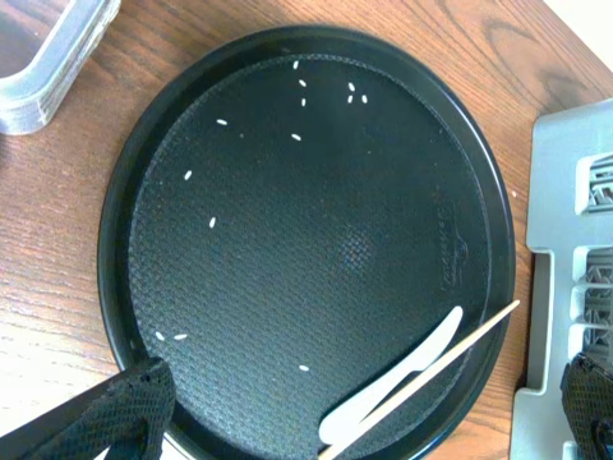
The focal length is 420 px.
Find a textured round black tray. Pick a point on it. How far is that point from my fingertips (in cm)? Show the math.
Where the fingertips would meet: at (365, 378), depth: about 9.5 cm
Textured round black tray: at (305, 225), depth: about 32.1 cm
Ahead = object depth - fingertip depth = 32.1 - 9.5 = 22.6 cm
Right of the fingertips: about -4.8 cm
Down from the fingertips: about -3.8 cm
Straight-line distance = sqrt(ahead^2 + right^2 + down^2) = sqrt(22.6^2 + (-4.8)^2 + (-3.8)^2) = 23.4 cm
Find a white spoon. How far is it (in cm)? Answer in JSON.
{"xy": [345, 417], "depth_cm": 32.3}
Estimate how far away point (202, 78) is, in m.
0.28
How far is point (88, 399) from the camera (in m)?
0.07
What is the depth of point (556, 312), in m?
0.43
